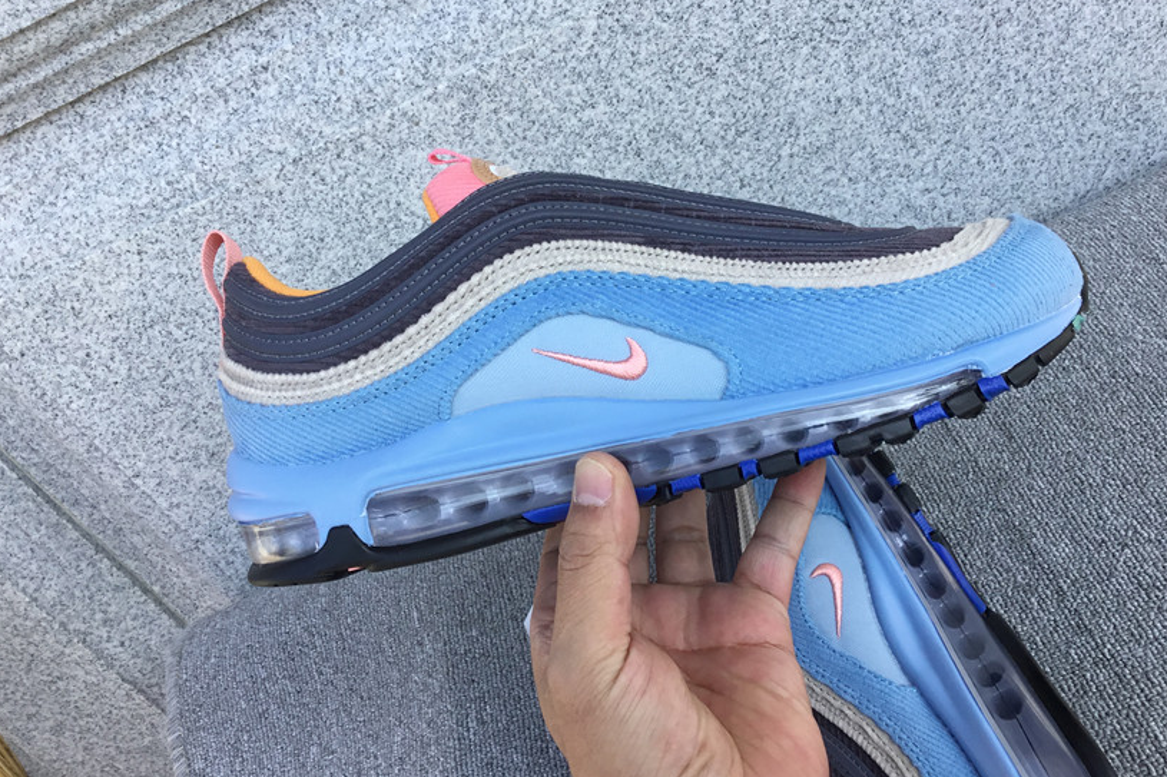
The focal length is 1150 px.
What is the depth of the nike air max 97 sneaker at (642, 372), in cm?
38.1
